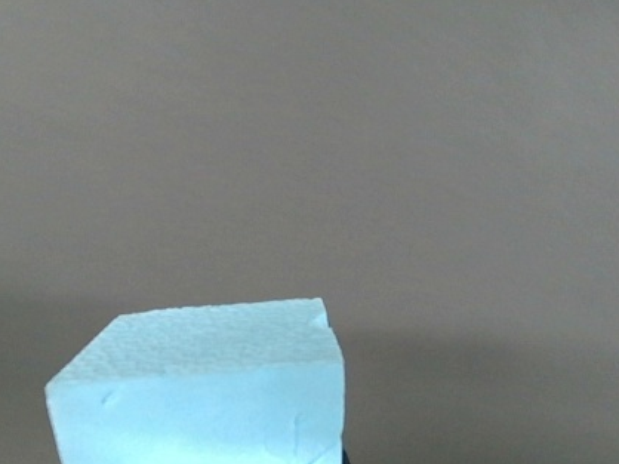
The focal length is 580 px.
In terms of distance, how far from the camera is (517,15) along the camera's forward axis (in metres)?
0.352

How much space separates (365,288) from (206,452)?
0.258 m

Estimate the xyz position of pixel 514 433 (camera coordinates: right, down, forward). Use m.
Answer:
(0.137, 0.135, 0.382)

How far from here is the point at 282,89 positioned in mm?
343

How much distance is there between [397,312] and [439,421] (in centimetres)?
8.1

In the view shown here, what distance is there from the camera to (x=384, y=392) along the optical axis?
37.0 centimetres

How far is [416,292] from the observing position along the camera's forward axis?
0.365 meters

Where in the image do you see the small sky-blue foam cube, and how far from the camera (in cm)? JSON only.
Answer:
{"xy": [208, 441], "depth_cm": 10.9}

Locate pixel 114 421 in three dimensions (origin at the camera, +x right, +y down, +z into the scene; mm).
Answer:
(-38, 37, 106)

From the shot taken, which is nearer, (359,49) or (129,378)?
(129,378)

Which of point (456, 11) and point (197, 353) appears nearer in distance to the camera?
point (197, 353)

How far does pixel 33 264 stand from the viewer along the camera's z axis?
339 millimetres

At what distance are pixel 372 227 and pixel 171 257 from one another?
12.5 cm

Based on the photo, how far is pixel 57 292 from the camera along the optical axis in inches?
13.48

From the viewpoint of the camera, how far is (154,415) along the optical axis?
10.7cm

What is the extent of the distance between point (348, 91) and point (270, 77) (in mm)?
47

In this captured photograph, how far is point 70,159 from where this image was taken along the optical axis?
0.335 m

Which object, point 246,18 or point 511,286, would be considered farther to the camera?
point 511,286
